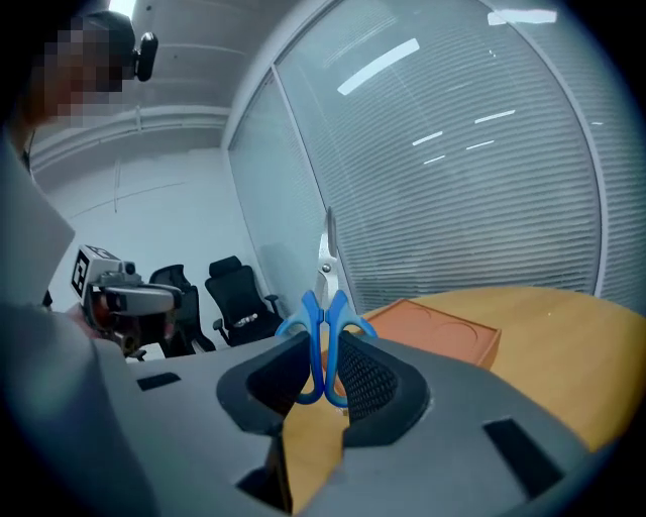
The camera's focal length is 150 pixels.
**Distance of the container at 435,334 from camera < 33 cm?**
yes

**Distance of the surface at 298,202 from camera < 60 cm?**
no

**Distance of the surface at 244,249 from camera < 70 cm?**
no

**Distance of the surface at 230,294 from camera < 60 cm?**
no

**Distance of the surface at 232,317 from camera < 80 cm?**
no

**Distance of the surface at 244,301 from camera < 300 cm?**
yes

